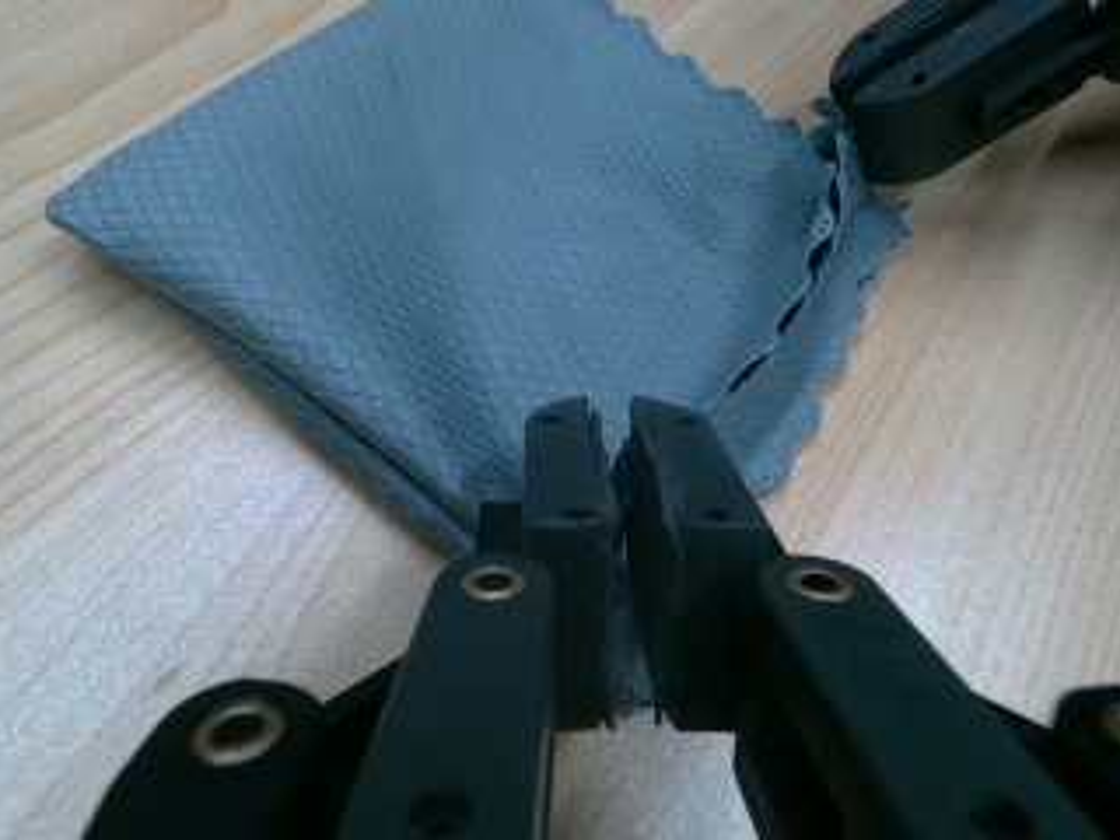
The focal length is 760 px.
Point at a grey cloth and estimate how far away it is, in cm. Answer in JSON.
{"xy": [470, 222], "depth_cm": 13.1}
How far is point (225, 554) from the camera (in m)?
0.106
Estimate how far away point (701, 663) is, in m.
0.071
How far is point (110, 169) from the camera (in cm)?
11.0
